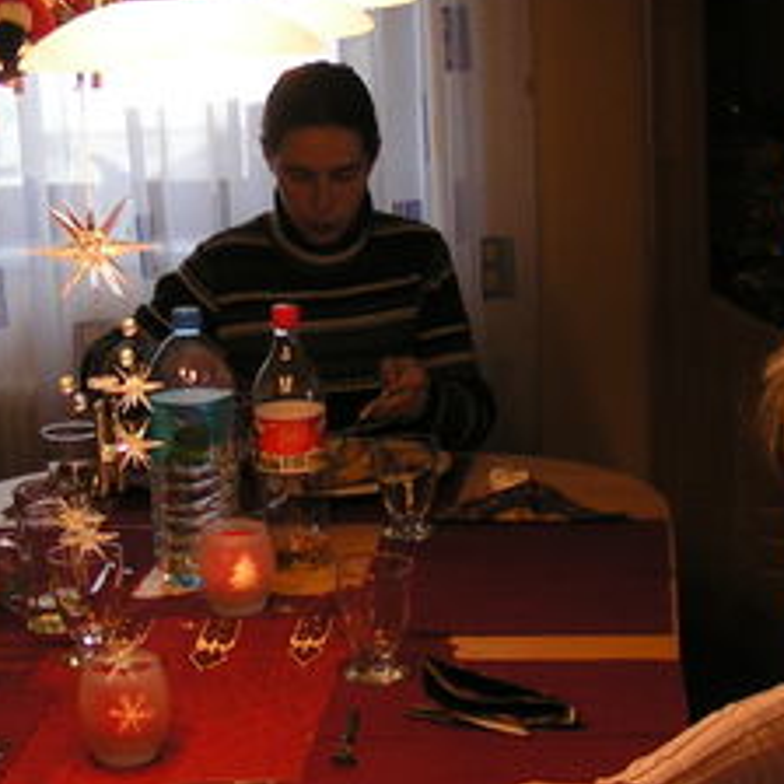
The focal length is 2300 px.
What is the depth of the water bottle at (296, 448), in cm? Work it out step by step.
Opposite edges: (279, 302), (301, 594)
True size ≈ 32.7 cm
Size in pixels = √((301 - 279)² + (594 - 302)²) = 293 px
Distance from the camera = focal length · true size / size in pixels = 2300 · 32.7 / 293 = 256.7 cm
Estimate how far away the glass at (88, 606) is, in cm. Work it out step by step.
Opposite edges: (60, 538), (82, 661)
True size ≈ 12.9 cm
Size in pixels = √((82 - 60)² + (661 - 538)²) = 125 px
Distance from the camera = focal length · true size / size in pixels = 2300 · 12.9 / 125 = 237.4 cm
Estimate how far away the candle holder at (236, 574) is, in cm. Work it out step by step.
Opposite edges: (236, 518), (236, 617)
True size ≈ 11.6 cm
Size in pixels = 617 - 518 = 99 px
Distance from the camera = focal length · true size / size in pixels = 2300 · 11.6 / 99 = 269.5 cm
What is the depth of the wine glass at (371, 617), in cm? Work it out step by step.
Opposite edges: (380, 546), (374, 688)
True size ≈ 15.0 cm
Size in pixels = √((380 - 374)² + (688 - 546)²) = 142 px
Distance from the camera = focal length · true size / size in pixels = 2300 · 15.0 / 142 = 243.0 cm
